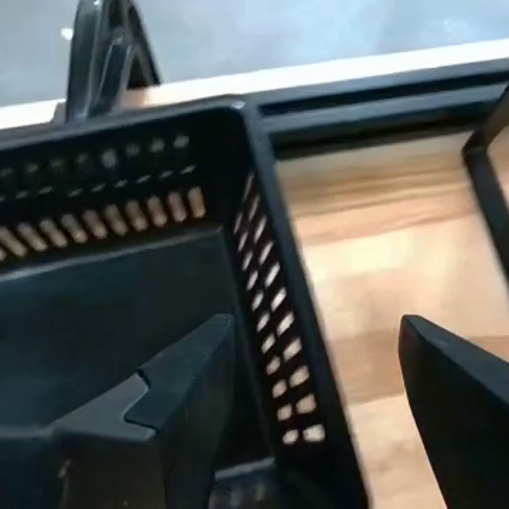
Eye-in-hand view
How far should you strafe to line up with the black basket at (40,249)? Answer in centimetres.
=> Close to 9.7 cm to the left.
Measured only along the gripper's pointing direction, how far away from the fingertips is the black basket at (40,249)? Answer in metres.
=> About 0.057 m along the axis.
